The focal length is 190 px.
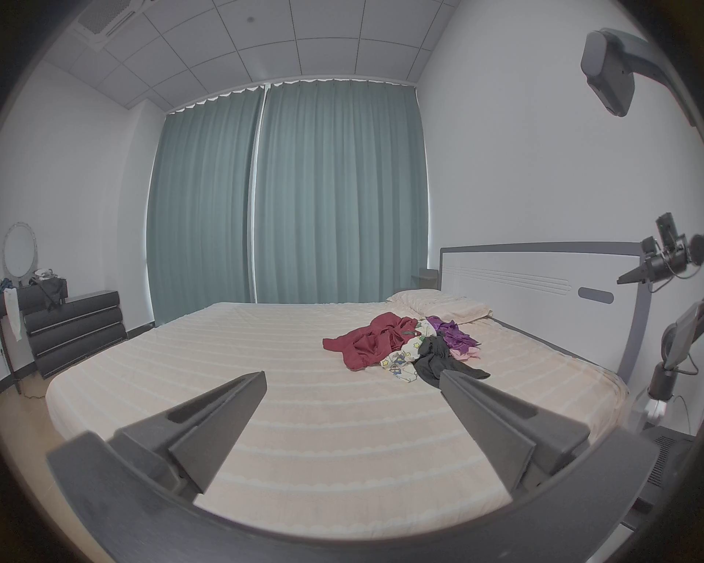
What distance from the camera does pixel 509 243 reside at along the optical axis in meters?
0.843

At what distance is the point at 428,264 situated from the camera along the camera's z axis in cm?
188.8

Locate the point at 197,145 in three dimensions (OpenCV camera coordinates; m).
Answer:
(-1.787, -1.575, 1.524)

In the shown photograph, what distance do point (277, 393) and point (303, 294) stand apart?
1.426m

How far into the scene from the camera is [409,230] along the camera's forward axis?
73.70 inches

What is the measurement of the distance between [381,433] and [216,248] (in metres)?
2.123

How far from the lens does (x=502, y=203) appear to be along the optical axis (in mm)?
865

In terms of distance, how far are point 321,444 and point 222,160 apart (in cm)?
246.8

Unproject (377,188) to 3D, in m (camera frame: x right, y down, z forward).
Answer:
(0.255, -0.923, 1.773)

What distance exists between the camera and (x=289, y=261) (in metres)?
1.805

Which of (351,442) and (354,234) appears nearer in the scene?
(351,442)

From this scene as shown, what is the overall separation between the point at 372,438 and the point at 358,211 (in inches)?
69.82

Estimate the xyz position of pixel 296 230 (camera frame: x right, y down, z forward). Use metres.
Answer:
(-0.532, -0.493, 1.769)

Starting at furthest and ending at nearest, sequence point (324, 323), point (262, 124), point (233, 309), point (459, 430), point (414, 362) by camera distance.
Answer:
point (262, 124) → point (233, 309) → point (324, 323) → point (414, 362) → point (459, 430)

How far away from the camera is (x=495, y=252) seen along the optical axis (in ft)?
3.050

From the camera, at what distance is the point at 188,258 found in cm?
170.3

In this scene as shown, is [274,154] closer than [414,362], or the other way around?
[414,362]

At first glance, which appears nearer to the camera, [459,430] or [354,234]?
[459,430]

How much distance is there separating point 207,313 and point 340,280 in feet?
3.906

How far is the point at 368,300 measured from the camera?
75.17 inches

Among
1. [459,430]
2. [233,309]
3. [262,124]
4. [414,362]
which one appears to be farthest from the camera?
[262,124]

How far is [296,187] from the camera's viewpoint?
171.1 cm

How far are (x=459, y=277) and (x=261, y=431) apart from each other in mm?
1442
